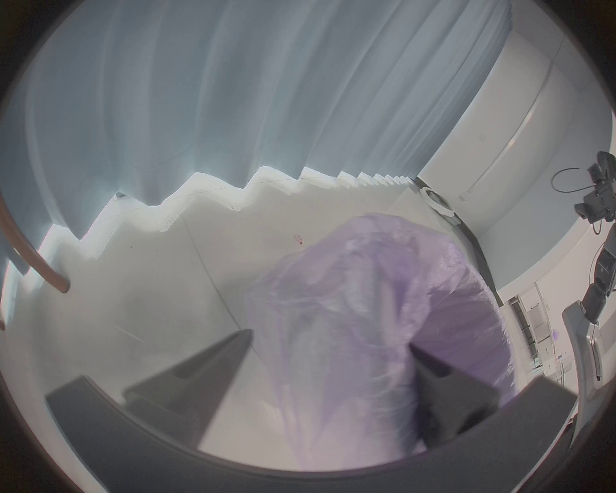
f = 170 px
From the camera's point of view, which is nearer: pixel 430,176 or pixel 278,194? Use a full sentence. In the comparison between pixel 430,176 and pixel 278,194, the closer to the camera is pixel 278,194.
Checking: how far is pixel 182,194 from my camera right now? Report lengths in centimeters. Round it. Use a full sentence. Looking through the camera, pixel 182,194 is about 37cm away.
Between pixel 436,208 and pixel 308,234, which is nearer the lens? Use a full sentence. Of the two, pixel 308,234 and pixel 436,208, the one nearest the camera is pixel 308,234.
